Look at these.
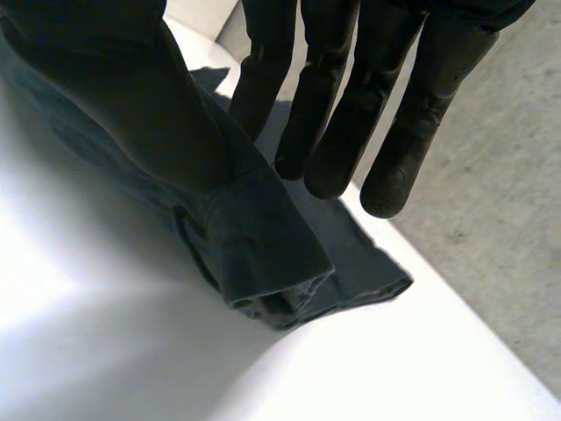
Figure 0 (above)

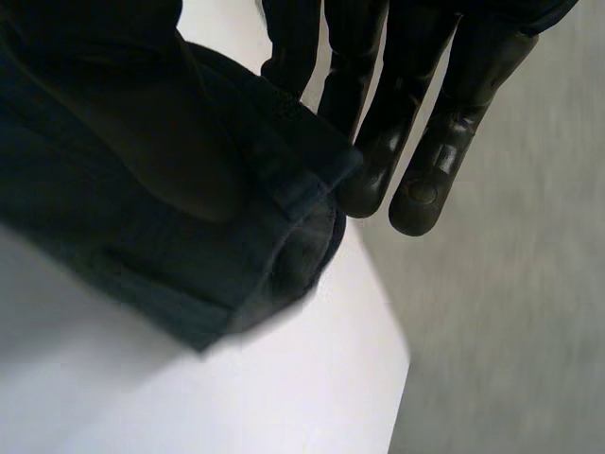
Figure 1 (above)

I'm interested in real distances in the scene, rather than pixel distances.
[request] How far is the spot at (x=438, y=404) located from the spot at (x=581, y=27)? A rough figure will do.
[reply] Somewhere around 659 mm.
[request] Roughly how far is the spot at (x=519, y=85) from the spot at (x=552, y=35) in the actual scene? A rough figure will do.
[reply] 73 mm or so.
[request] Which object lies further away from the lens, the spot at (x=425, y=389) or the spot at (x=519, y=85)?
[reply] The spot at (x=425, y=389) is further.
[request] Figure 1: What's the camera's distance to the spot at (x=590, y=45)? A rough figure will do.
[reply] Somewhere near 509 mm.
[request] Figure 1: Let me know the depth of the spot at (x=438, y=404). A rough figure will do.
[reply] Depth: 709 mm.
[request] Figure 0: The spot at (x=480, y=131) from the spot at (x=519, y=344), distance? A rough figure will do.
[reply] I'd say 367 mm.
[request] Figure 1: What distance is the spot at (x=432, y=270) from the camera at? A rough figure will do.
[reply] That's 659 mm.
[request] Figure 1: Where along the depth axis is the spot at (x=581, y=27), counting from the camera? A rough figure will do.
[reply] It's roughly 509 mm from the lens.
